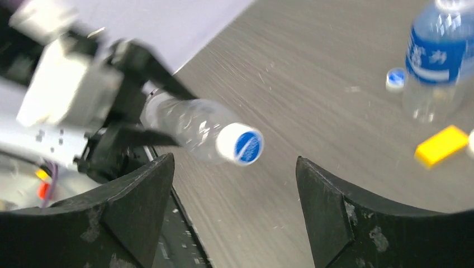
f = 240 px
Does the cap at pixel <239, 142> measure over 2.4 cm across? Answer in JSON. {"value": true}
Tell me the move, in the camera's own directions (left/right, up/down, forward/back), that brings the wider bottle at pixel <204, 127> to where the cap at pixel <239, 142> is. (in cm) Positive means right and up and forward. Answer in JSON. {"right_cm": 3.0, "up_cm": -1.3, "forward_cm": -3.5}
